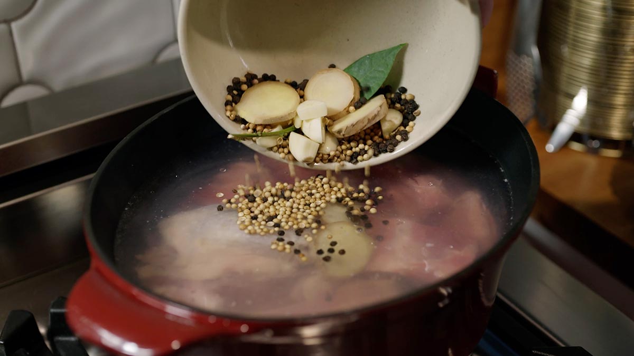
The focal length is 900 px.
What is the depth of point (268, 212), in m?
0.61
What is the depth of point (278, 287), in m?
0.56
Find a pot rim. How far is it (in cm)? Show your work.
Position in the image: (301, 320)
Opposite edges: (92, 257), (520, 228)
Size in pixels = √((520 - 92)² + (257 - 228)²) = 429 px
Real size ≈ 23.6 cm
Depth = focal length · real size / size in pixels = 900 · 23.6 / 429 = 49.5 cm
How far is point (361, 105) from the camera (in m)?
0.63
